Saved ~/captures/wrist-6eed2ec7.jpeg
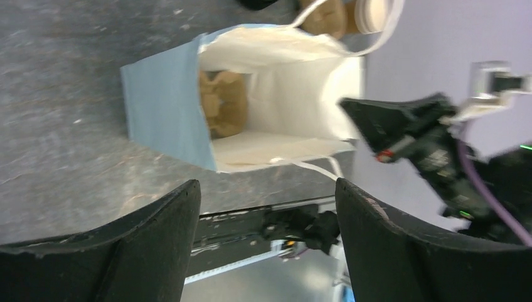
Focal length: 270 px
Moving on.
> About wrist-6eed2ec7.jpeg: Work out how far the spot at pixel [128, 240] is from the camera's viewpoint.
It's about 7.5 centimetres away.
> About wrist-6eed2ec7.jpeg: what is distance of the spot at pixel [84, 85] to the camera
It's about 36.8 centimetres away.
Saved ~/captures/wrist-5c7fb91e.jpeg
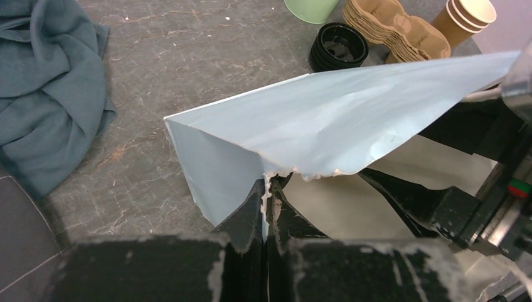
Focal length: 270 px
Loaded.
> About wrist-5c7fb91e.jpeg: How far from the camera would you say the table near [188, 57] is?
41.3 centimetres, roughly.
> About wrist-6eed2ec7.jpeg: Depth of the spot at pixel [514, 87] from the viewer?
26.3 centimetres or so.
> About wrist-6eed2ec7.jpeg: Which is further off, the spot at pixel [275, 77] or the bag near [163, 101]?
The spot at pixel [275, 77] is farther.
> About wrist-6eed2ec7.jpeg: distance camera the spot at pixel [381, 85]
That's 84.7 centimetres.
